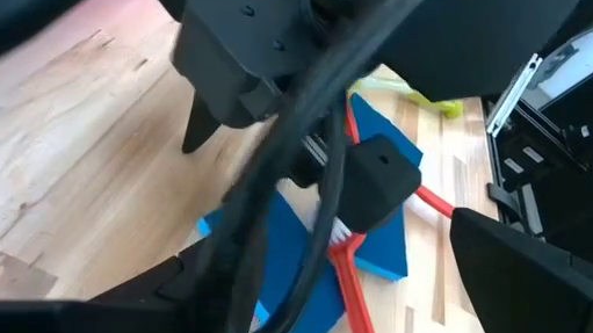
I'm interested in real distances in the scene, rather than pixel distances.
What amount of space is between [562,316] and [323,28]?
0.147 metres

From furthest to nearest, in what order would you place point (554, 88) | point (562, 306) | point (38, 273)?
point (554, 88)
point (38, 273)
point (562, 306)

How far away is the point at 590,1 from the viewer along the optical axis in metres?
0.499

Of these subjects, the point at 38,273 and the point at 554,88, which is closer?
the point at 38,273

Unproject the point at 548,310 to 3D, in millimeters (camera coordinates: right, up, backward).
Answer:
(45, -26, -63)

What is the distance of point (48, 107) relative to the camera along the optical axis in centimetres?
23.7

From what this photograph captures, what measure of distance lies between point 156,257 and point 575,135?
78.4 centimetres

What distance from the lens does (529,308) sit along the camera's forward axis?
0.225ft

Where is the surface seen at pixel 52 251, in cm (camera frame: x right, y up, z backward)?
(-12.3, -4.3, -19.9)

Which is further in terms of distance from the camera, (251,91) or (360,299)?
(360,299)

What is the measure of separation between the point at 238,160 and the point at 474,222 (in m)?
0.219

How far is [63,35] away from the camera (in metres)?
0.270

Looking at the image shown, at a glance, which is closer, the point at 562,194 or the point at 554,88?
the point at 562,194

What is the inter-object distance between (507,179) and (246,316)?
78.3 centimetres

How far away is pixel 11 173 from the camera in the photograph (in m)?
0.208

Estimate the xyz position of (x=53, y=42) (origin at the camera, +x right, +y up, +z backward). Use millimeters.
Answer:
(-162, 83, -263)

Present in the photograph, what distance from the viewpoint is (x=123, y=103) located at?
26.5cm

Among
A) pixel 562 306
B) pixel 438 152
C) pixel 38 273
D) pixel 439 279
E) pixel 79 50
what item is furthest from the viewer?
pixel 438 152

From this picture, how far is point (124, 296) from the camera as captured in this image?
63mm

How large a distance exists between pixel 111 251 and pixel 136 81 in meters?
0.127

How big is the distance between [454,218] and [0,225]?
210 millimetres

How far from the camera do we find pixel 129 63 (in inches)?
11.25

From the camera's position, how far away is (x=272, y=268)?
0.243 metres
